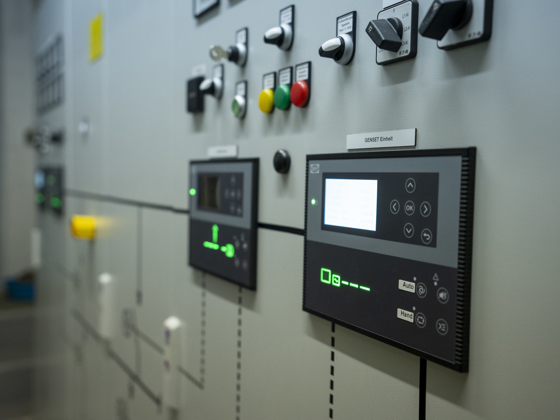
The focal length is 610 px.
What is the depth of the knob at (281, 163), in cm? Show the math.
Edges: (281, 149), (281, 174)
Actual span ~ 2.9 cm
Apparent span = 174 - 149 = 25 px
Depth = focal length * actual span / apparent span = 610 * 2.9 / 25 = 70.8 cm
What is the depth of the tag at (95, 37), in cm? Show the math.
Edges: (95, 15), (95, 60)
Actual span ~ 12.1 cm
Apparent span = 60 - 15 = 45 px
Depth = focal length * actual span / apparent span = 610 * 12.1 / 45 = 164.0 cm
